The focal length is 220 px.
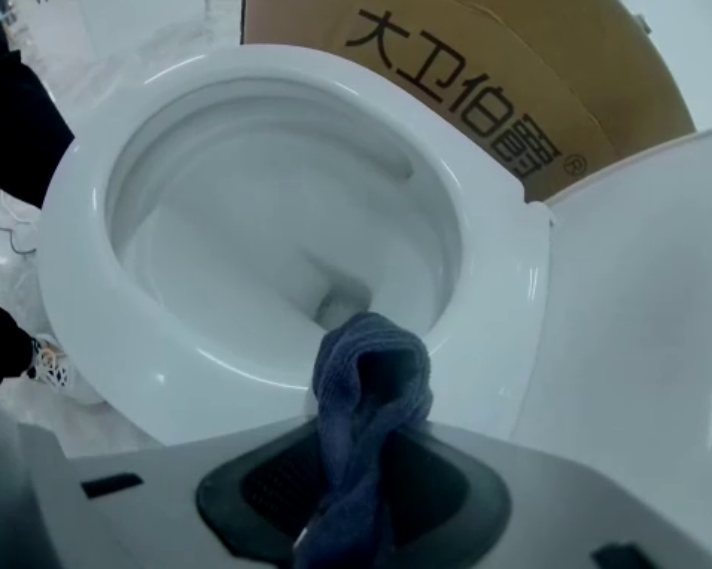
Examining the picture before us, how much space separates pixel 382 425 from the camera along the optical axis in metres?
0.088

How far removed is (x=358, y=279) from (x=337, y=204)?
0.120m

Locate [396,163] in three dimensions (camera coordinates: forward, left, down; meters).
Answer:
(0.269, -0.051, -0.153)

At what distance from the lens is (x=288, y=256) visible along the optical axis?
34.7 centimetres

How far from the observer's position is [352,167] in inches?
11.40

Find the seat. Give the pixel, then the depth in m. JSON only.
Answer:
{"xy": [508, 303], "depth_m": 0.177}

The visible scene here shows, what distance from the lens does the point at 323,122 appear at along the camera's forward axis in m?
0.252

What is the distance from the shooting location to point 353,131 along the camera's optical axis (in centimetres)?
25.2

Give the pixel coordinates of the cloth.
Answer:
(368, 410)

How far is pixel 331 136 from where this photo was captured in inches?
10.48

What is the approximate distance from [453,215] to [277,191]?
236 millimetres

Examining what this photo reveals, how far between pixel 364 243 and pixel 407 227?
6.9 centimetres

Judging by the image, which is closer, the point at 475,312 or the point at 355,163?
the point at 475,312

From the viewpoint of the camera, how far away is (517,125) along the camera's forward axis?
24.4 cm

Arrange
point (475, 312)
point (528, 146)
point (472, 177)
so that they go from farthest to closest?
point (528, 146) > point (472, 177) > point (475, 312)

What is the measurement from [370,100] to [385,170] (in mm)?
91

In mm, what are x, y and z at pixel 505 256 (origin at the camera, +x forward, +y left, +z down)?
(190, -139, -28)

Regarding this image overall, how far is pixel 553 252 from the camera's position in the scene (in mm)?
190

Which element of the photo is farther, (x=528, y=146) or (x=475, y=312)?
(x=528, y=146)
